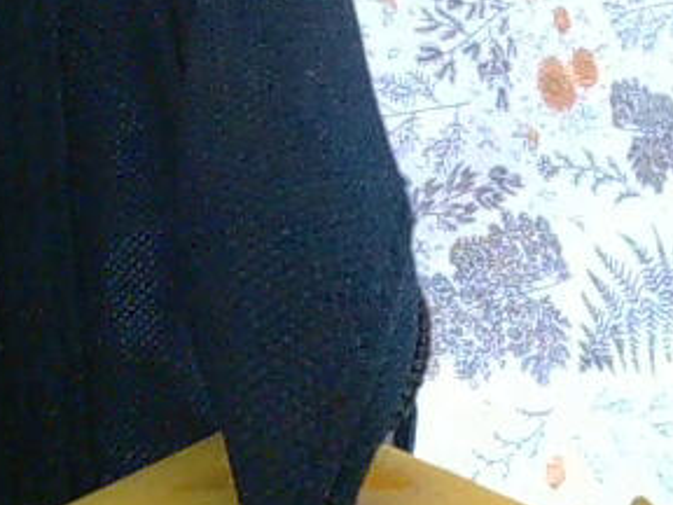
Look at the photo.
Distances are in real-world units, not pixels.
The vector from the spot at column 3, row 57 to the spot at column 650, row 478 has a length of 0.602 m.
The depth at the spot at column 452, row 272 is 0.536 m.
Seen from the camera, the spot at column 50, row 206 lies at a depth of 0.095 m.
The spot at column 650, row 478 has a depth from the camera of 0.623 m.
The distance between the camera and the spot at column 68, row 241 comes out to 0.095 m.
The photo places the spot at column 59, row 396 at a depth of 0.094 m.
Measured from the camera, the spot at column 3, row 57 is 0.096 m away.
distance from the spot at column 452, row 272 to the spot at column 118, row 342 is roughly 0.452 m
